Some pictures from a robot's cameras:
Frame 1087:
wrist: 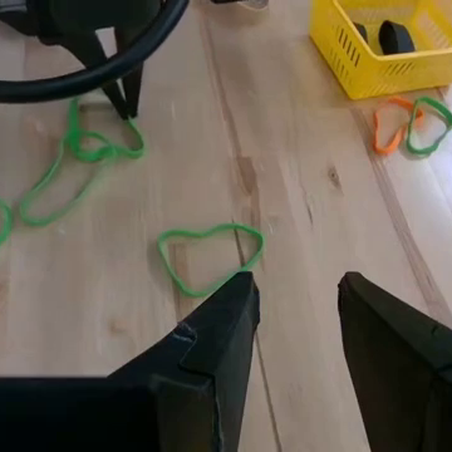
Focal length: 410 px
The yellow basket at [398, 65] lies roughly 268 millimetres from the fingertips.
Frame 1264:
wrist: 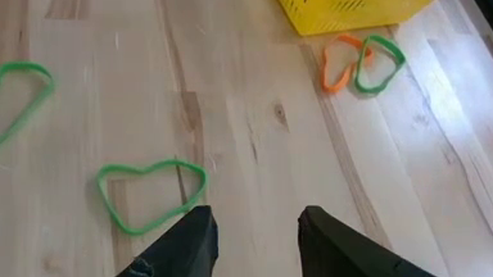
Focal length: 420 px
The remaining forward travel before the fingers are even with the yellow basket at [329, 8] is 244 millimetres.
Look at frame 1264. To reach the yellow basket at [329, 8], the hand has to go right.
